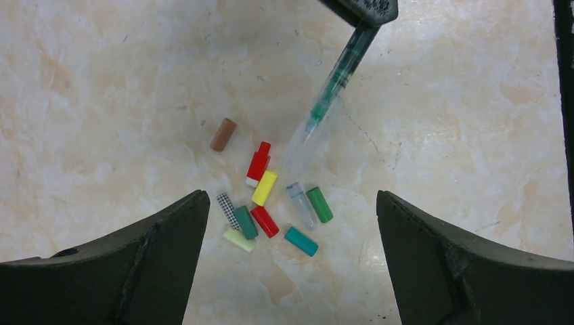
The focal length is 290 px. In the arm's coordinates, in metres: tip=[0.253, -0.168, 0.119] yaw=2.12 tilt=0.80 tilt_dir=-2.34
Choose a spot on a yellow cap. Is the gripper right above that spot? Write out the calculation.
Yellow cap: at (269, 176)
Where the gripper would land: (323, 172)
Error right in the picture ≈ -0.046 m
Error up in the picture ≈ -0.002 m
Picture right, in the arm's axes = (cos(yaw), sin(yaw)) = (cos(2.12), sin(2.12)) = (-0.522, 0.853)
Picture up, in the arm's axes = (-sin(yaw), cos(yaw)) = (-0.853, -0.522)
Move = error right × picture right + error up × picture up = -0.046 × (-0.522, 0.853) + (-0.002) × (-0.853, -0.522) = (0.026, -0.038) m
New position = tip + move = (0.253, -0.168) + (0.026, -0.038) = (0.279, -0.206) m
Length of the move = √(0.026² + (-0.038)²) = 0.046 m
Lined up (within 0.02 m)? 0.046 ≥ 0.02, so no
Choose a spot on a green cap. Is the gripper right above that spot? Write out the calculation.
Green cap: at (315, 196)
Where the gripper would land: (323, 172)
Error right in the picture ≈ -0.006 m
Error up in the picture ≈ -0.019 m
Picture right, in the arm's axes = (cos(yaw), sin(yaw)) = (cos(2.12), sin(2.12)) = (-0.522, 0.853)
Picture up, in the arm's axes = (-sin(yaw), cos(yaw)) = (-0.853, -0.522)
Move = error right × picture right + error up × picture up = -0.006 × (-0.522, 0.853) + (-0.019) × (-0.853, -0.522) = (0.019, 0.005) m
New position = tip + move = (0.253, -0.168) + (0.019, 0.005) = (0.272, -0.163) m
Length of the move = √(0.019² + 0.005²) = 0.01965 m
Lined up (within 0.02 m)? 0.01965 < 0.02, so yes
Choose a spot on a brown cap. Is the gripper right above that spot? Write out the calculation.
Brown cap: at (228, 125)
Where the gripper would land: (323, 172)
Error right in the picture ≈ -0.083 m
Error up in the picture ≈ 0.042 m
Picture right, in the arm's axes = (cos(yaw), sin(yaw)) = (cos(2.12), sin(2.12)) = (-0.522, 0.853)
Picture up, in the arm's axes = (-sin(yaw), cos(yaw)) = (-0.853, -0.522)
Move = error right × picture right + error up × picture up = -0.083 × (-0.522, 0.853) + 0.042 × (-0.853, -0.522) = (0.007, -0.093) m
New position = tip + move = (0.253, -0.168) + (0.007, -0.093) = (0.260, -0.261) m
Length of the move = √(0.007² + (-0.093)²) = 0.093 m
Lined up (within 0.02 m)? 0.093 ≥ 0.02, so no
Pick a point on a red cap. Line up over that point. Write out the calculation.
Red cap: at (260, 213)
Where the gripper would land: (323, 172)
Error right in the picture ≈ -0.055 m
Error up in the picture ≈ -0.037 m
Picture right, in the arm's axes = (cos(yaw), sin(yaw)) = (cos(2.12), sin(2.12)) = (-0.522, 0.853)
Picture up, in the arm's axes = (-sin(yaw), cos(yaw)) = (-0.853, -0.522)
Move = error right × picture right + error up × picture up = -0.055 × (-0.522, 0.853) + (-0.037) × (-0.853, -0.522) = (0.060, -0.028) m
New position = tip + move = (0.253, -0.168) + (0.060, -0.028) = (0.313, -0.196) m
Length of the move = √(0.060² + (-0.028)²) = 0.066 m
Already lined up (within 0.02 m)? 0.066 ≥ 0.02, so no
